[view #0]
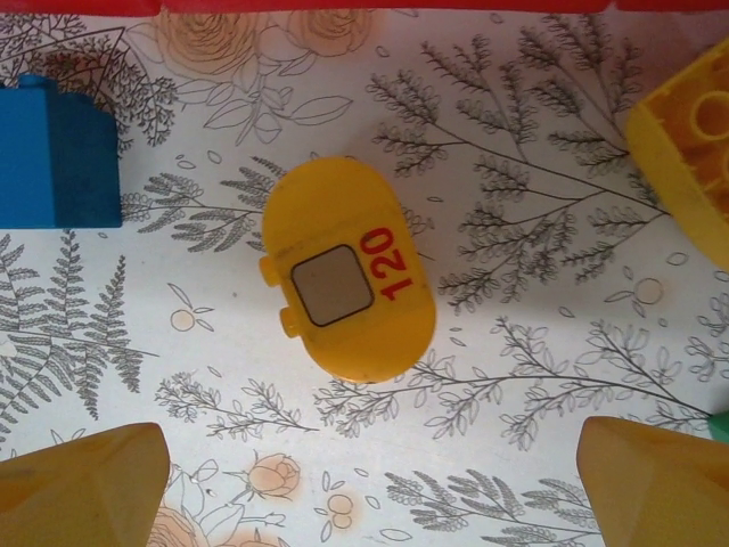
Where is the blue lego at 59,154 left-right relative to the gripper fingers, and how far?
0.089 meters left.
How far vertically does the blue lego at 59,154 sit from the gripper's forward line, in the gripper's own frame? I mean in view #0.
0.049 meters up.
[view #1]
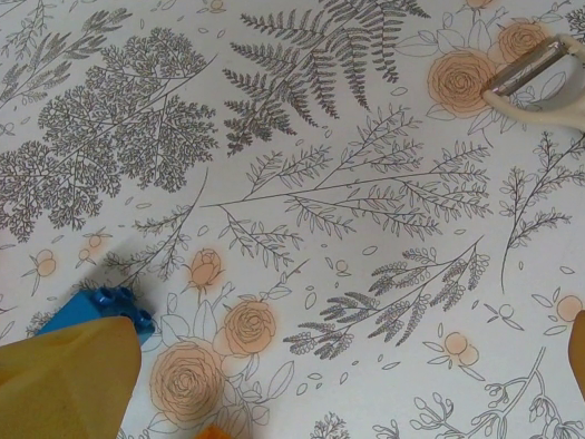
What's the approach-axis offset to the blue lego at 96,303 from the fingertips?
0.090 meters.
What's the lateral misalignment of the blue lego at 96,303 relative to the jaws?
0.120 meters left.
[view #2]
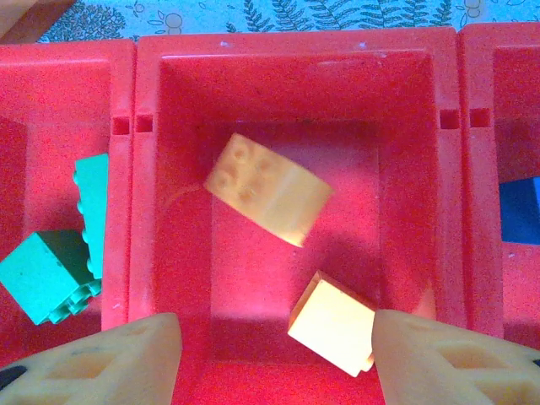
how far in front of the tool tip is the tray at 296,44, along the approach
0.066 meters.
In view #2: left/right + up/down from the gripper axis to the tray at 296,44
0.008 meters right, 0.073 meters up.
